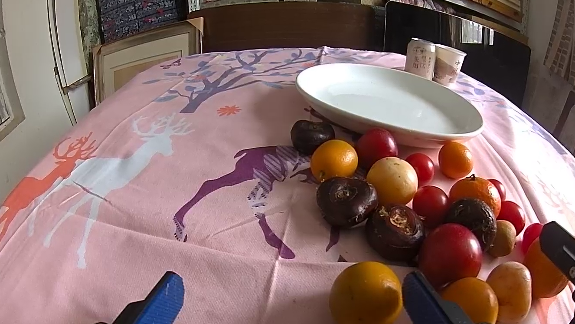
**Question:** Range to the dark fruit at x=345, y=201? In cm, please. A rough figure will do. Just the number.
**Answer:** 18

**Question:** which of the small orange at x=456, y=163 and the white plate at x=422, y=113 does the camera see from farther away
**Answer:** white plate

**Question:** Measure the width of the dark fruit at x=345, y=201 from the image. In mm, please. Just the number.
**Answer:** 42

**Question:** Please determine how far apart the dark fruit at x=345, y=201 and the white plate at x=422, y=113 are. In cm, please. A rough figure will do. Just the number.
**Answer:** 25

